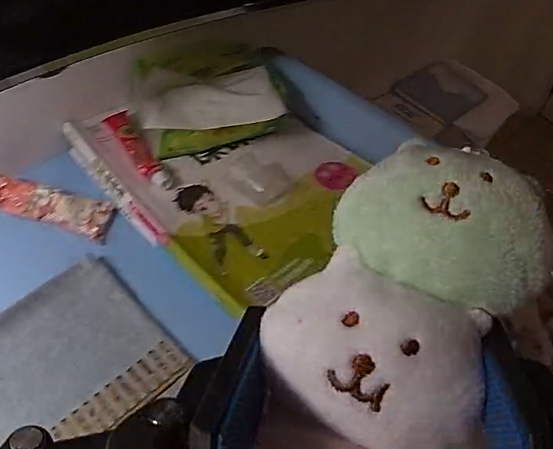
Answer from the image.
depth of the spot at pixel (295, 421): 10 centimetres
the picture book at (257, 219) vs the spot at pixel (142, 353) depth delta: 7 centimetres
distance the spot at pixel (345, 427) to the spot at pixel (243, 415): 2 centimetres
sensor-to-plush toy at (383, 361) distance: 10 centimetres
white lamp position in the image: Not in frame
